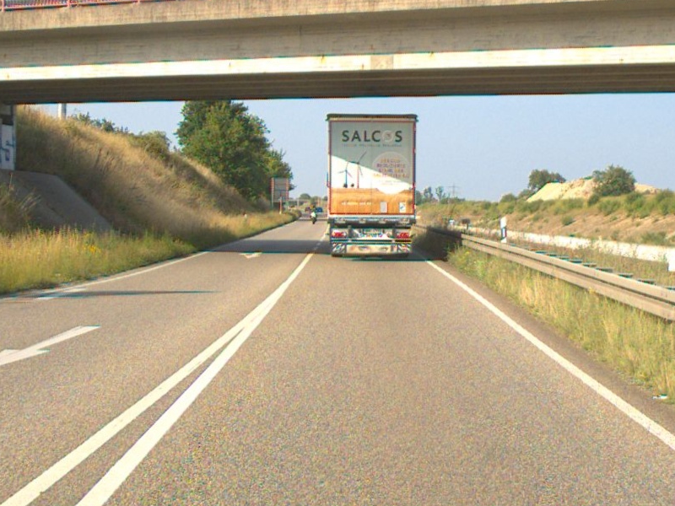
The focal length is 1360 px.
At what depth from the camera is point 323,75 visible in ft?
127

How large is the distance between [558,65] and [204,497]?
2662cm

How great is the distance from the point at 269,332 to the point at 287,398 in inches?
230

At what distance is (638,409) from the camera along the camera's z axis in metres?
10.7

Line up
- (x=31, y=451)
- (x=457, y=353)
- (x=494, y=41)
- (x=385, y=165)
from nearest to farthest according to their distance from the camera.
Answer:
1. (x=31, y=451)
2. (x=457, y=353)
3. (x=494, y=41)
4. (x=385, y=165)

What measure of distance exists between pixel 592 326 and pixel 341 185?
23.4 metres

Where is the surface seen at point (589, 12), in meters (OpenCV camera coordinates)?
(5.99, -5.46, 32.02)

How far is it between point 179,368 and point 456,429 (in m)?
4.20

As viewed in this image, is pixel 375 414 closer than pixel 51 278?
Yes

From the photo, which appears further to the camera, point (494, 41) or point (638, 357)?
point (494, 41)

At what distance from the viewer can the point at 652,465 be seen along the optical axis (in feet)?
27.3

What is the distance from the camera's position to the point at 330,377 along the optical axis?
1259cm

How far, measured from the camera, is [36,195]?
47435 mm

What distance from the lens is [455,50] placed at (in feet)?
112

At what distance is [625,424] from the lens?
10012 mm

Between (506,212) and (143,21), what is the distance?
12.6 m

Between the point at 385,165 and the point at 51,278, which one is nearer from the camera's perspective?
the point at 51,278

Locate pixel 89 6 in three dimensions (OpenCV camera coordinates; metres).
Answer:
(-6.99, -6.63, 38.49)

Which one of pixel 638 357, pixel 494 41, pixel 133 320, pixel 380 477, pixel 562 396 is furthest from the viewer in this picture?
pixel 494 41

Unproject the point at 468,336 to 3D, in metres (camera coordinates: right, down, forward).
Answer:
(1.63, 0.99, 16.90)

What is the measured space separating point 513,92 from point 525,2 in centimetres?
1203

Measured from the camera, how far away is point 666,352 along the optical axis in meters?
12.2

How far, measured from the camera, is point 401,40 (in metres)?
34.8
